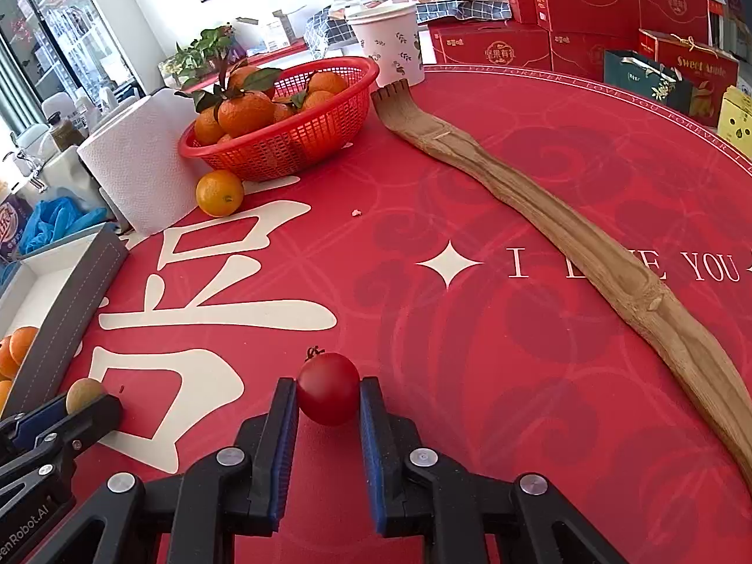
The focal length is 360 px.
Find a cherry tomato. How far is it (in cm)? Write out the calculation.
Location: (328, 388)
Edge pixels: (325, 425), (329, 352)
Apparent span = √((329 - 325)² + (425 - 352)²) = 73 px
Real span ≈ 2.5 cm
Distance = focal length · real span / apparent span = 360 · 2.5 / 73 = 12.3 cm
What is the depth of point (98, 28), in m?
1.267
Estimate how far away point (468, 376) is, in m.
0.122
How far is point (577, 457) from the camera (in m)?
0.089
